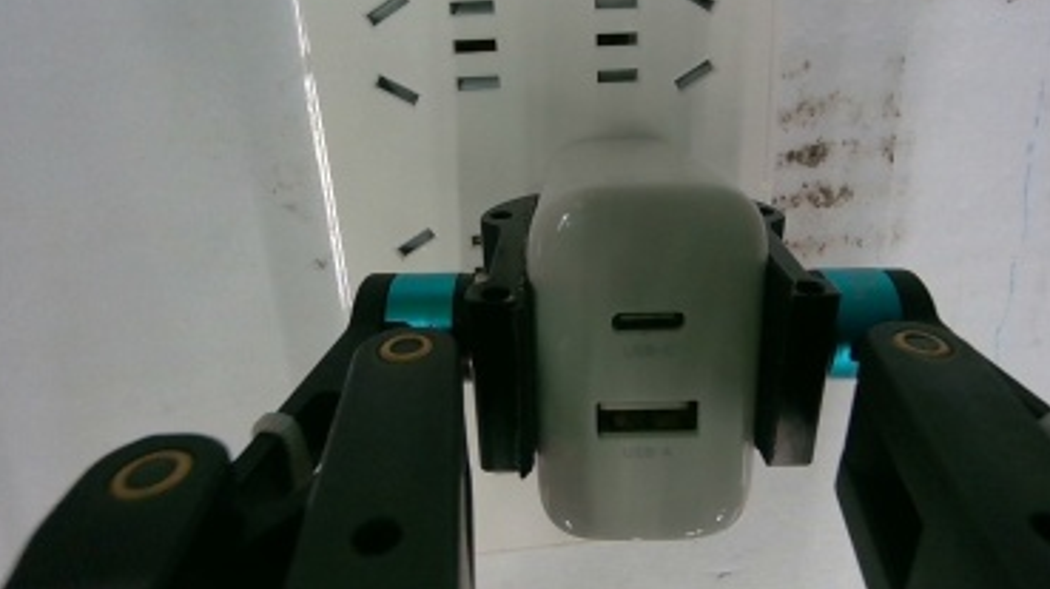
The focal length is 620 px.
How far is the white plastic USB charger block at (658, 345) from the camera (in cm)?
8.2
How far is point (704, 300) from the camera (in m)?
0.08
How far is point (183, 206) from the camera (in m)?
0.14
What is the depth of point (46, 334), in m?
0.14
